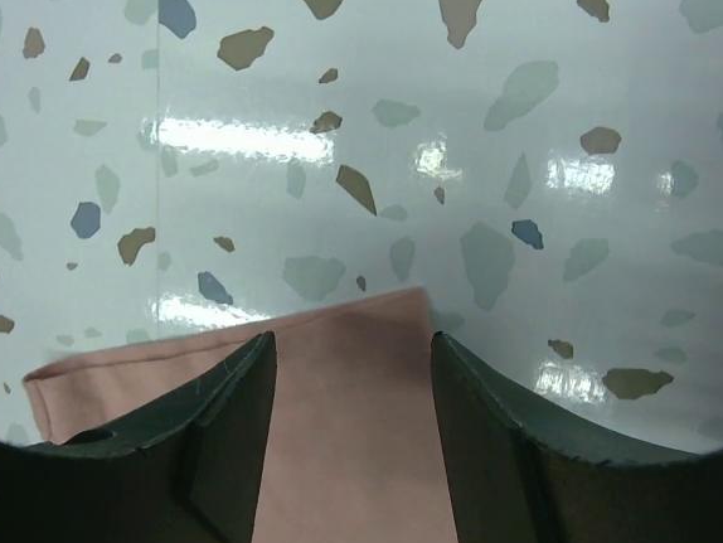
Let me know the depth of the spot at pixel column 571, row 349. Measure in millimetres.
154
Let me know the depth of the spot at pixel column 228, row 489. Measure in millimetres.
95
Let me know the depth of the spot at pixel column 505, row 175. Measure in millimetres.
148
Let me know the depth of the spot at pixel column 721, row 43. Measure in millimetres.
129
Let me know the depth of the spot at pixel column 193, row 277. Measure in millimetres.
180
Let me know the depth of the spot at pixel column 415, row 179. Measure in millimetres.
154
